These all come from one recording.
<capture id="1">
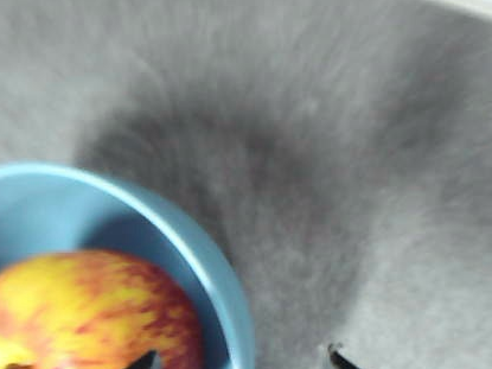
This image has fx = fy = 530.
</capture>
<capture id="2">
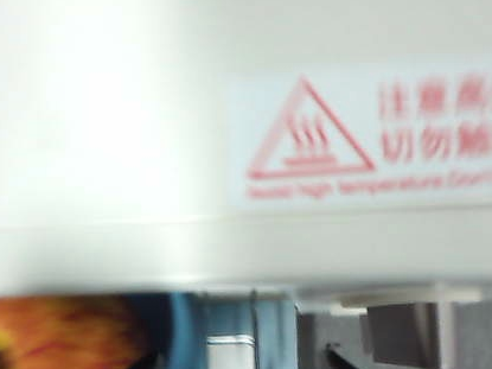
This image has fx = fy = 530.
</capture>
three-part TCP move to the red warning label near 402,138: right: 3 centimeters / up: 6 centimeters / back: 2 centimeters
